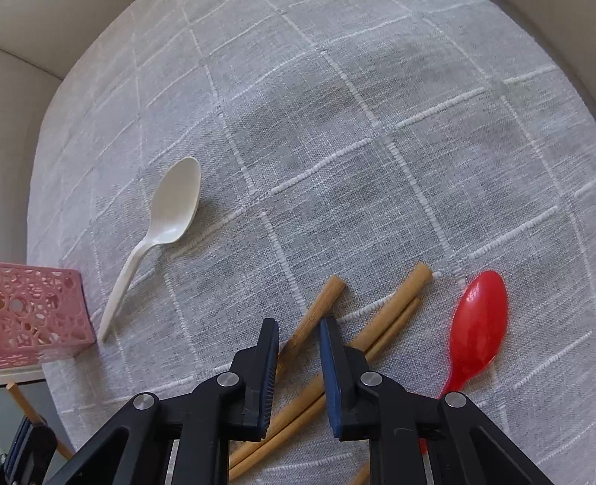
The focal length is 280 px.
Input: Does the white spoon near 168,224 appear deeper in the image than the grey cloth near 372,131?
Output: Yep.
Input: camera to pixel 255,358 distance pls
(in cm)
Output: 7.7
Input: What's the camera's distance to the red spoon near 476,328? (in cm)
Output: 9.3
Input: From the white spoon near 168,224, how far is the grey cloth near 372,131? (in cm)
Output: 12.0
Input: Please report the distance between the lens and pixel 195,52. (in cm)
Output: 17.1
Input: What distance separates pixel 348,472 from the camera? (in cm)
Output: 11.1
